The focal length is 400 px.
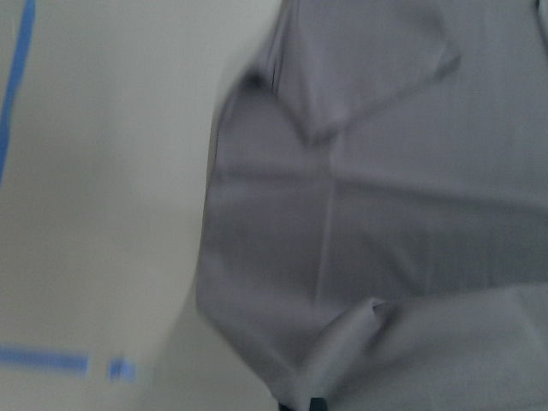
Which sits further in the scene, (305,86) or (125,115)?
(305,86)

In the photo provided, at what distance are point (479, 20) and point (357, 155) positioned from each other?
19.6 centimetres

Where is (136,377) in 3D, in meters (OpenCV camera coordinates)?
(-0.109, 0.134, 0.315)

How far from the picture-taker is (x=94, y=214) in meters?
0.317

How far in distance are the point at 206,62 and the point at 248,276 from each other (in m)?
0.186

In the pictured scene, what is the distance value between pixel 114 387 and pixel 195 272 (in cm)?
10.8

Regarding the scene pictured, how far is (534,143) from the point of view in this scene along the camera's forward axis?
40.6cm

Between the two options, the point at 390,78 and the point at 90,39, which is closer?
the point at 90,39

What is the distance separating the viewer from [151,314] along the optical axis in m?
0.320

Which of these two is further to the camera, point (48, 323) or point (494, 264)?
point (494, 264)

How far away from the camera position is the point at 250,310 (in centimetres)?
32.8

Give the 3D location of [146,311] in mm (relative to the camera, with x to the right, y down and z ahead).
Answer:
(-102, 83, 320)

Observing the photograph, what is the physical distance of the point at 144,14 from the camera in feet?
1.103

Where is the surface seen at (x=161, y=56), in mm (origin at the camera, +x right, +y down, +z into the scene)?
(-96, -128, 337)

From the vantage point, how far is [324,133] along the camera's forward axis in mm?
358

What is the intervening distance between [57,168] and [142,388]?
187 mm

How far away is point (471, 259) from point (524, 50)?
0.736 ft

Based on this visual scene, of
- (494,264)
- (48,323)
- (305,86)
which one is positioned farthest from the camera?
(494,264)

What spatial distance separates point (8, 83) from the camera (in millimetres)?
311

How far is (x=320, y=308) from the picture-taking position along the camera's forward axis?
0.338 metres

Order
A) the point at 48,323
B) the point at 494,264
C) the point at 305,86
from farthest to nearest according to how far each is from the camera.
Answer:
the point at 494,264, the point at 305,86, the point at 48,323

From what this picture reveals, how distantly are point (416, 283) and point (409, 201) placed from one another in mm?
76

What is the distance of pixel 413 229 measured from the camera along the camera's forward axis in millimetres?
372
